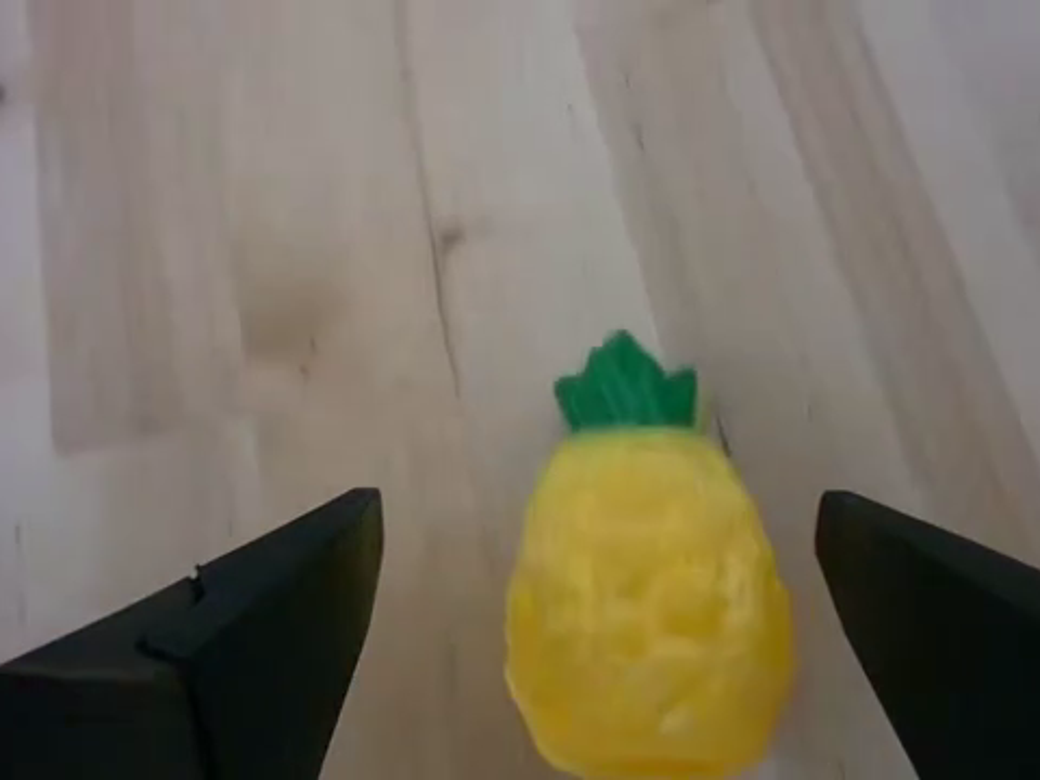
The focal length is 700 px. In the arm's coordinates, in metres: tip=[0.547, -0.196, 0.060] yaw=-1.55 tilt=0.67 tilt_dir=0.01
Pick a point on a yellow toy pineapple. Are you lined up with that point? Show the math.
Yellow toy pineapple: at (646, 568)
Where the gripper would land if lowered straight down: (604, 518)
Offset right in the picture ≈ 0.005 m
Offset up in the picture ≈ -0.008 m
Picture right, in the arm's axes = (cos(yaw), sin(yaw)) = (cos(-1.55), sin(-1.55)) = (0.021, -1.000)
Picture up, in the arm's axes = (-sin(yaw), cos(yaw)) = (1.000, 0.021)
Move = offset right × picture right + offset up × picture up = 0.005 × (0.021, -1.000) + (-0.008) × (1.000, 0.021) = (-0.008, -0.005) m
Target = tip + move = (0.547, -0.196) + (-0.008, -0.005) = (0.539, -0.201) m
Distance to move = √((-0.008)² + (-0.005)²) = 0.009 m
Lined up (within 0.02 m)? 0.009 < 0.02, so yes
